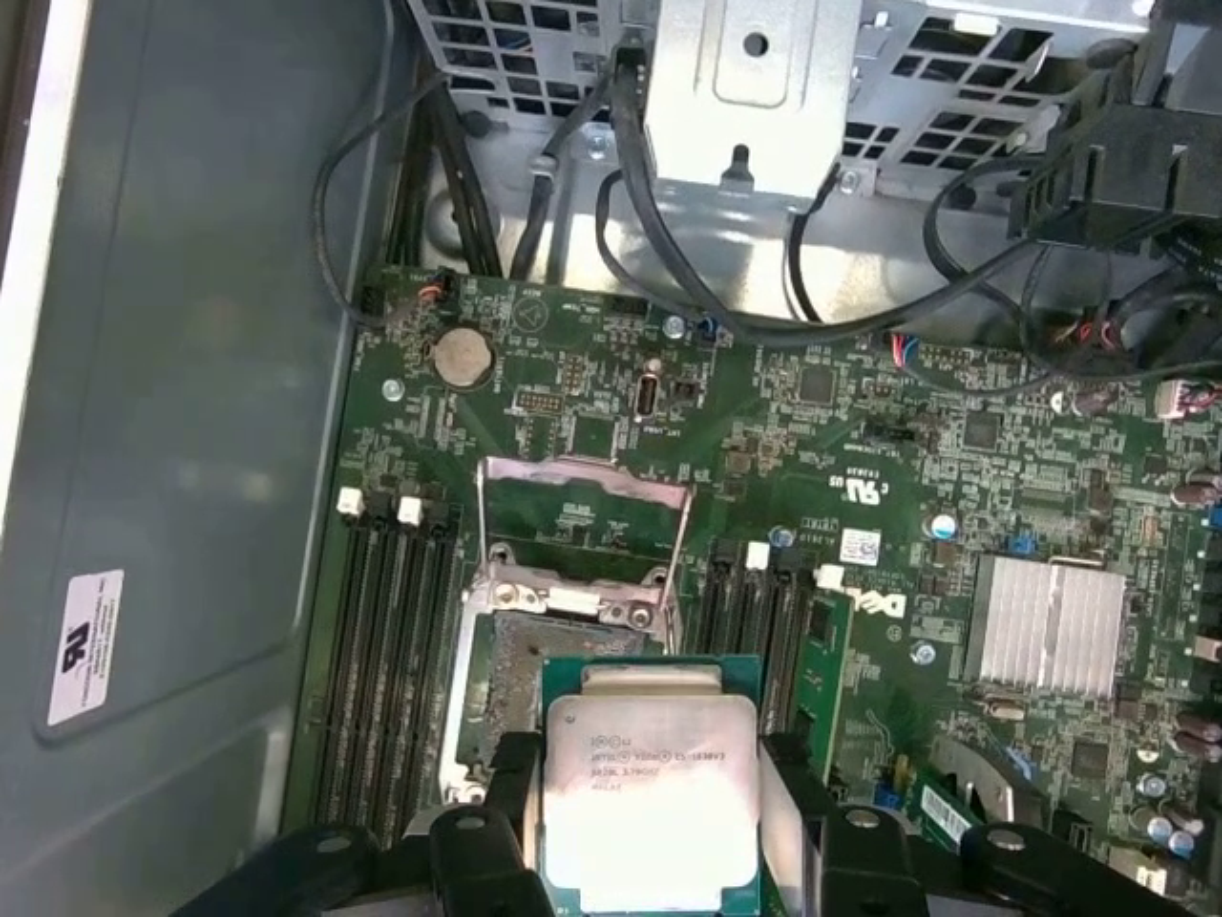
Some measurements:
Prompt: What's the silver heatsink's width? Roughly is fine.
Response: 47 mm

